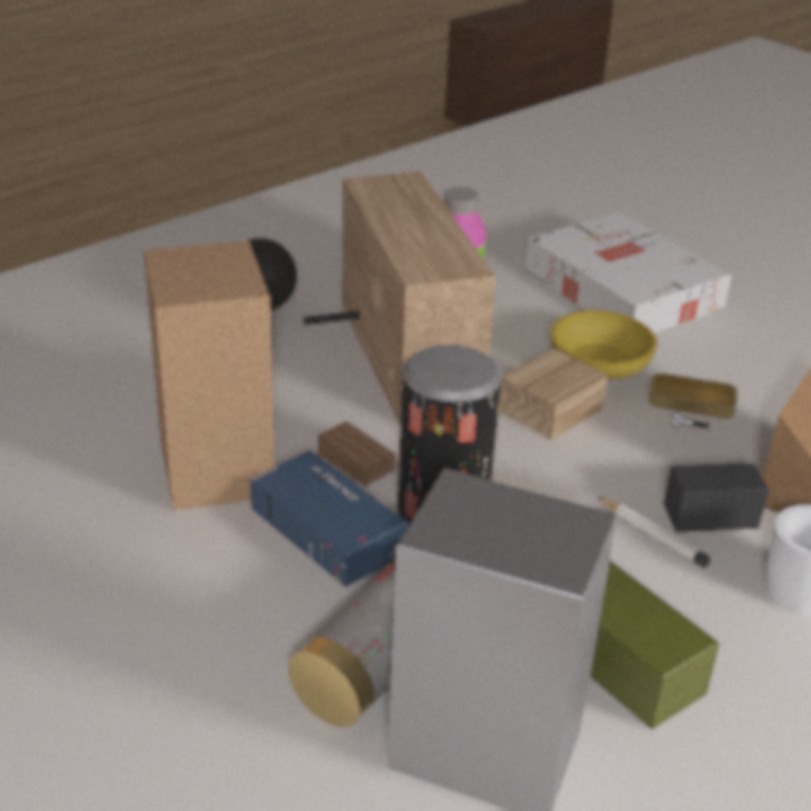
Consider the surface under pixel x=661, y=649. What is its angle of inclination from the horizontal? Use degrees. 0
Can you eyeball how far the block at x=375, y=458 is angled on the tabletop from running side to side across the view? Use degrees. 46
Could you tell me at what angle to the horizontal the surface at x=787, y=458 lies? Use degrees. 90
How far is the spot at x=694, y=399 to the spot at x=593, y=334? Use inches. 4.3
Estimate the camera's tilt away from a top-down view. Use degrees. 56
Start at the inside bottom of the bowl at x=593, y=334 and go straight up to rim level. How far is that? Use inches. 0.9
